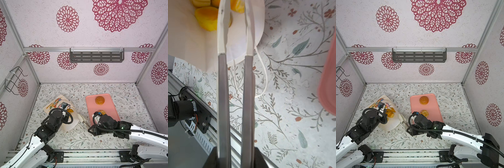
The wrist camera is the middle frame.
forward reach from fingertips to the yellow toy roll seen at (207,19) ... 25 cm.
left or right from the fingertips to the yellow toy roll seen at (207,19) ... Left.
